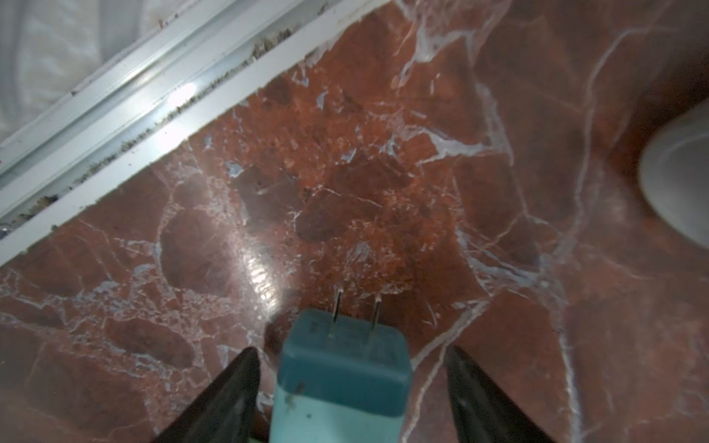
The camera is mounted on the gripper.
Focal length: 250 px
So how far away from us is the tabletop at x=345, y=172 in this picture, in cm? roughly 9.3cm
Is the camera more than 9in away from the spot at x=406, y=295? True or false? false
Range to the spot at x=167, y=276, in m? roughly 0.102m
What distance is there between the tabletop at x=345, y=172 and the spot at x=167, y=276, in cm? roughly 8.4cm
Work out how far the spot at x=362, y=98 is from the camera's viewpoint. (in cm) roughly 9.0cm
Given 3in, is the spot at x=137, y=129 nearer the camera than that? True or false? false
